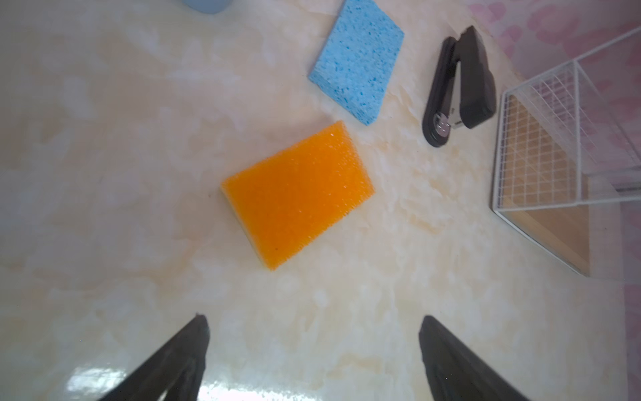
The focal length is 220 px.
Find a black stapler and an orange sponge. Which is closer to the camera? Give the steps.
Black stapler: pixel (461, 102), depth: about 24.5 cm
Orange sponge: pixel (297, 192), depth: about 17.5 cm
Comparison: 17.5 < 24.5
Closer to the camera: orange sponge
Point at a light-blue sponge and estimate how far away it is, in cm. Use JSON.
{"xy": [357, 59], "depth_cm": 22.3}
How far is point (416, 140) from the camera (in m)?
0.266
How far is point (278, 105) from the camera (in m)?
0.196
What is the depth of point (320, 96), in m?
0.216
